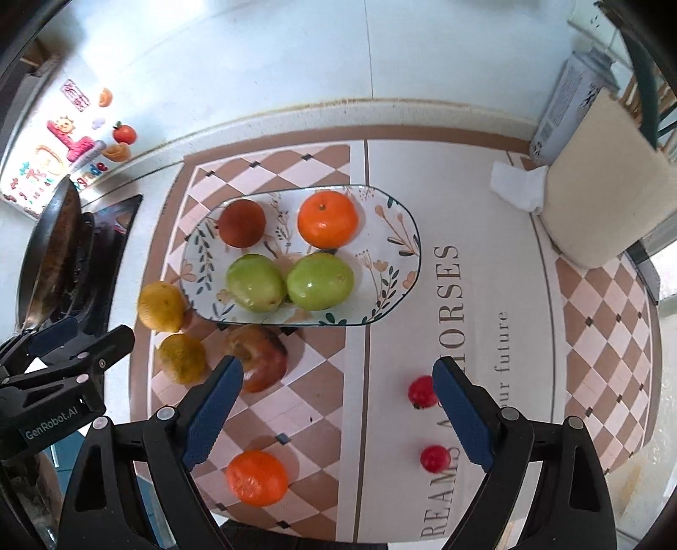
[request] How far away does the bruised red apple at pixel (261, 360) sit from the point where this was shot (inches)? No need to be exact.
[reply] 9 in.
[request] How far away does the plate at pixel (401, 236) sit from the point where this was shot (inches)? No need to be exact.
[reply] 11 in.
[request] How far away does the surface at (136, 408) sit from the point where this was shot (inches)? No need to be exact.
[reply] 11 in.
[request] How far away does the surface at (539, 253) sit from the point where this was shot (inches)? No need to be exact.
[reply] 10 in.
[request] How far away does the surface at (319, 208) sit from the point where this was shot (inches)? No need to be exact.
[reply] 10 in.
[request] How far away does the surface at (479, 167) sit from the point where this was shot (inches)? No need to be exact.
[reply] 12 in.
